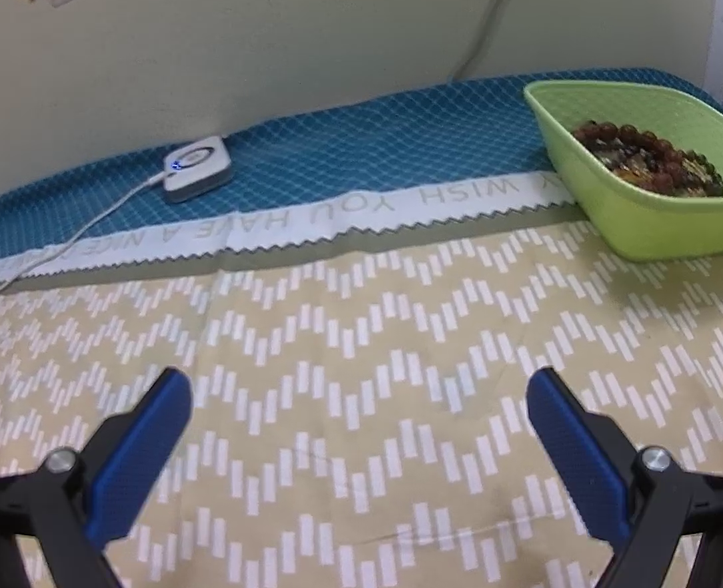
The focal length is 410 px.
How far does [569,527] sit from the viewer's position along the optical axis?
0.112 meters

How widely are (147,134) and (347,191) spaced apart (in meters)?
0.236

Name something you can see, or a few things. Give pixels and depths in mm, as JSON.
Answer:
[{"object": "teal cloth strip", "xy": [352, 154], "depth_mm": 305}, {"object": "beige zigzag cloth", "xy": [352, 349], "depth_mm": 179}, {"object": "lime green plastic tub", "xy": [685, 224], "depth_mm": 151}]

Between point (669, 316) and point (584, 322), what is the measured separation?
0.163ft

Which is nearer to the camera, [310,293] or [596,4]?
[310,293]

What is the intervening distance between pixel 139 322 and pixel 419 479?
169 mm

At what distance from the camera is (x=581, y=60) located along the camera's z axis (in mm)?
344

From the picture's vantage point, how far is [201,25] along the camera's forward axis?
0.924 feet

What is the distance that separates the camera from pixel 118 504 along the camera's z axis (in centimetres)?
6.2

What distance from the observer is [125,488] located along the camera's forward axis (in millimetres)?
66

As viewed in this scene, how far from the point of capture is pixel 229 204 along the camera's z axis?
278 mm

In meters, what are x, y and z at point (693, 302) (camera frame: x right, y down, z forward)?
(0.171, 0.008, 0.161)

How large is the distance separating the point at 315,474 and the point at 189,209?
0.224 m

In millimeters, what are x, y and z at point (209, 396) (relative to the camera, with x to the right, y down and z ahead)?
(-67, 46, 170)

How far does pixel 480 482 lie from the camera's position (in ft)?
0.429

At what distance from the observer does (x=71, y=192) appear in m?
0.356

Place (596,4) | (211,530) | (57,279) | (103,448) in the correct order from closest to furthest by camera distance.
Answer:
(103,448) → (211,530) → (57,279) → (596,4)

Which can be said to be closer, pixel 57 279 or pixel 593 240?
pixel 593 240
